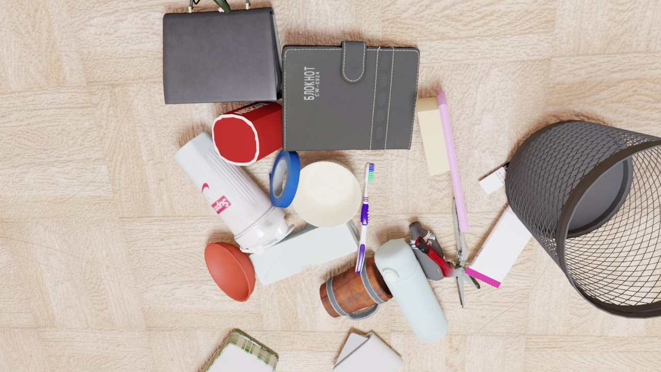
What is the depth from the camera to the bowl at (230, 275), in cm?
86.1
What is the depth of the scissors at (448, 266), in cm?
80.2
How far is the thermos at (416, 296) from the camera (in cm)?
81.5
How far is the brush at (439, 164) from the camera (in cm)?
73.8
